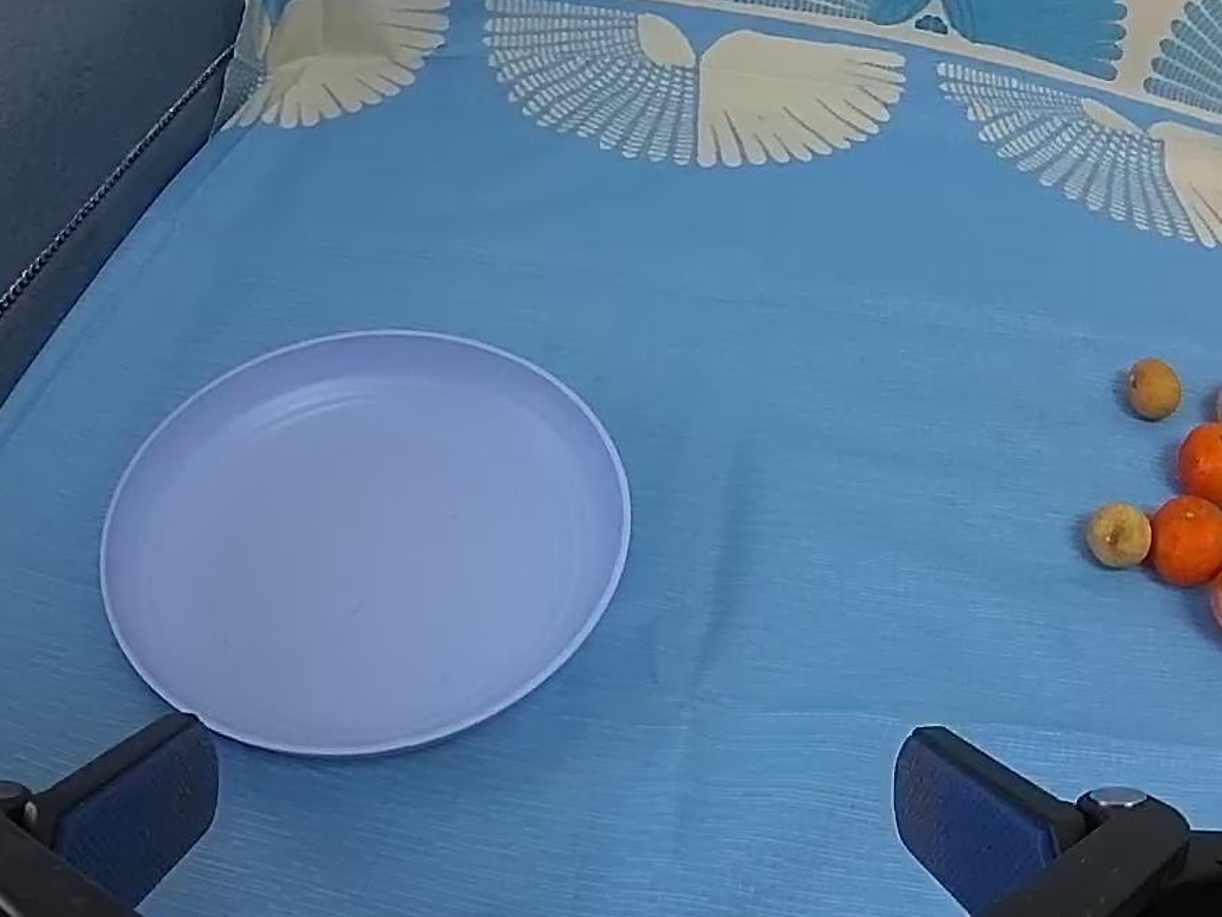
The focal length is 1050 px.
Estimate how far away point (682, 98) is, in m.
0.609
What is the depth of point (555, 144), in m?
0.586
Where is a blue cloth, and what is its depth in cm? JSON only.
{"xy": [848, 371], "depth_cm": 45.9}
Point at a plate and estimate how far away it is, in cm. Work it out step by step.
Position in the image: (368, 535)
Edges: (102, 581), (628, 505)
Size in pixels = √((628 − 102)² + (581 − 505)²) = 531 px
Real size ≈ 20.0 cm
Distance = focal length × real size ÷ size in pixels = 1050 × 20.0 ÷ 531 = 39.5 cm
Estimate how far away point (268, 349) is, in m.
0.478
